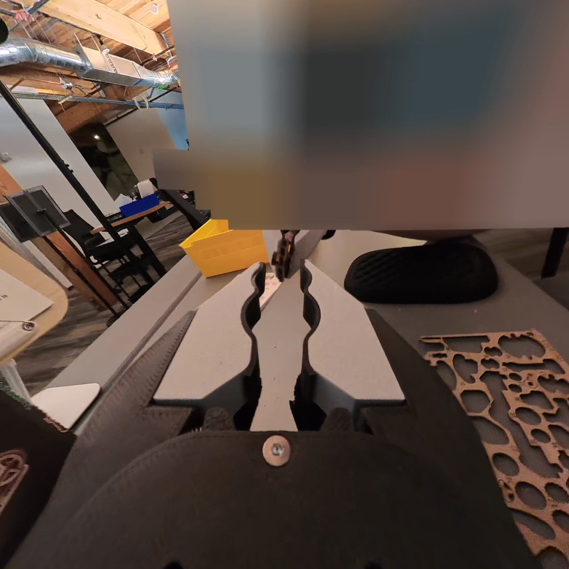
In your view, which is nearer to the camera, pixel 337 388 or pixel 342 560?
pixel 342 560

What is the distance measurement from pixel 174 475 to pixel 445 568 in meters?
0.048

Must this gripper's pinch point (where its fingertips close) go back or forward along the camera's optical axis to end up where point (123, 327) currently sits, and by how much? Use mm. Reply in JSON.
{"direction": "forward", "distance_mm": 382}

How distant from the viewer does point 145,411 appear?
0.201ft

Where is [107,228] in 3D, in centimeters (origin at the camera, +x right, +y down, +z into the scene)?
(-128.7, -41.0, 173.2)

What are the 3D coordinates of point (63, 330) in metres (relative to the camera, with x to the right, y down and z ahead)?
(-2.471, 0.516, 2.673)

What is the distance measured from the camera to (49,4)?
2.861 meters

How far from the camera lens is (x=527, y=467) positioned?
0.155 metres

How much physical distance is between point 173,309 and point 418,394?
547mm

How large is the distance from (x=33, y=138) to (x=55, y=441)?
242.31 inches

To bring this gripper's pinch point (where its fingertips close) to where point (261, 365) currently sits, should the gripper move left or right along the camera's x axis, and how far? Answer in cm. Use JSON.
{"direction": "left", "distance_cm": 2.9}

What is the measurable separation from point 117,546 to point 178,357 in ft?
0.138

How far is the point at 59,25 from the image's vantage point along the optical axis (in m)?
3.579

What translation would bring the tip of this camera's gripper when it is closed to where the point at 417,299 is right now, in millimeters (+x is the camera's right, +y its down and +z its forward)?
(170, 34, 150)

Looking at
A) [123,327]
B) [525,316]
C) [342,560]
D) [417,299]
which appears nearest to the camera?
[342,560]

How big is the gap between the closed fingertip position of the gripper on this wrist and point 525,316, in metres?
0.266

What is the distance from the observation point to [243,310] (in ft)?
0.311

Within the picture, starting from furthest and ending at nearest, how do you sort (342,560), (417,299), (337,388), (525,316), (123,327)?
(123,327)
(417,299)
(525,316)
(337,388)
(342,560)

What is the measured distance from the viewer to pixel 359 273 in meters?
0.372

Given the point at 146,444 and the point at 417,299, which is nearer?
the point at 146,444

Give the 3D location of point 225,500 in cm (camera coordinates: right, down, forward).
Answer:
(-1.1, 3.9, 4.3)

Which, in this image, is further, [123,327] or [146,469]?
[123,327]

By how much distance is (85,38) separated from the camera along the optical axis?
397.8 cm

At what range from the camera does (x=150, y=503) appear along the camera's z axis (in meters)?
0.043

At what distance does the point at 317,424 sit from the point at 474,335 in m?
0.179

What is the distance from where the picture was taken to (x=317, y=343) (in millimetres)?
80

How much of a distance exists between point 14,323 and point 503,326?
0.555 meters
